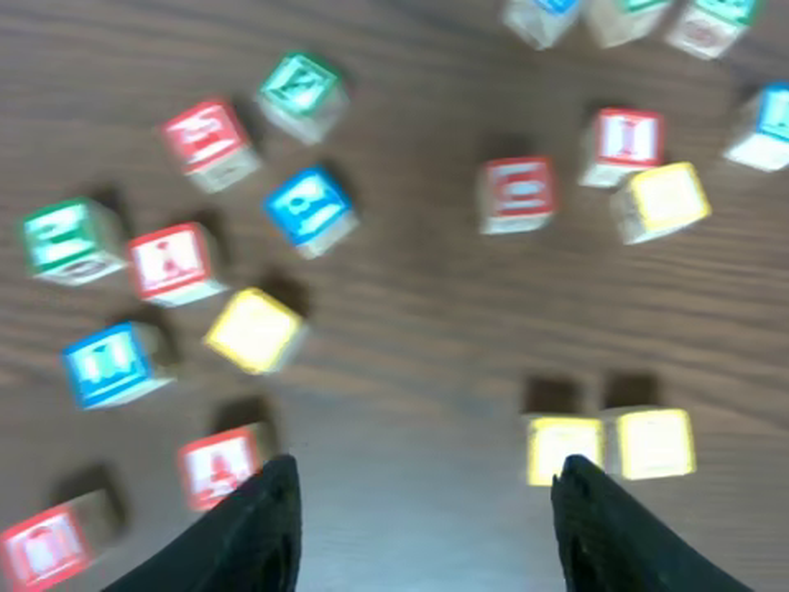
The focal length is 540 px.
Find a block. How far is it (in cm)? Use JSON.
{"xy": [71, 231], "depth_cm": 25.2}
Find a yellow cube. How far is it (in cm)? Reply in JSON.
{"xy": [258, 329], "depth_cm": 24.9}
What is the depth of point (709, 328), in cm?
28.8
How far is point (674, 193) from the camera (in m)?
0.27
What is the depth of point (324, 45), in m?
0.30
